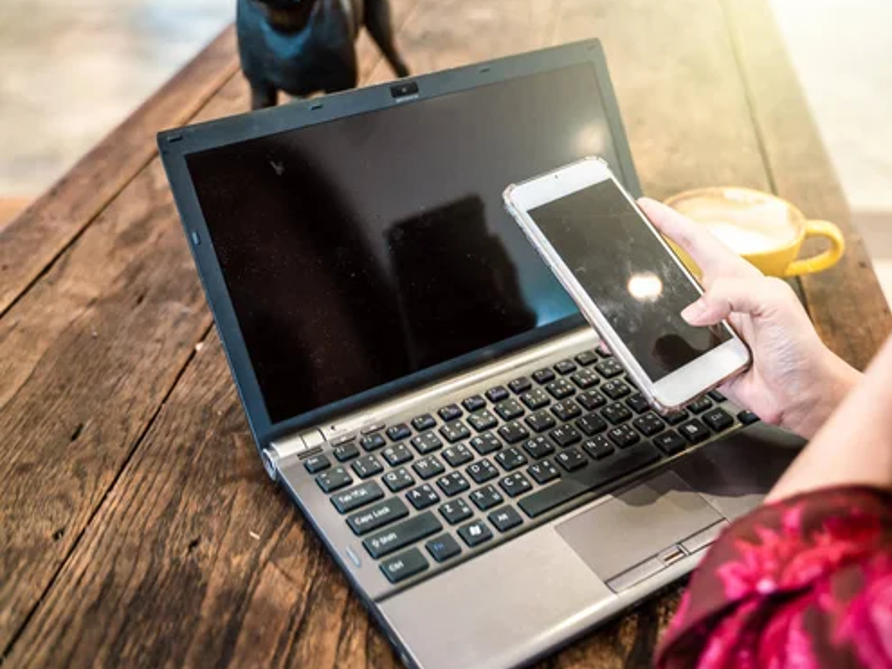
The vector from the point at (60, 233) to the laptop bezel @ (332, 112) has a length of 12 inches.
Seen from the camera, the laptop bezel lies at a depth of 35 inches.
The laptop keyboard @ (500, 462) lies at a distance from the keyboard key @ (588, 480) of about 2 inches.
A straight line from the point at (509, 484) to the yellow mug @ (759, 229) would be 12 inches long.
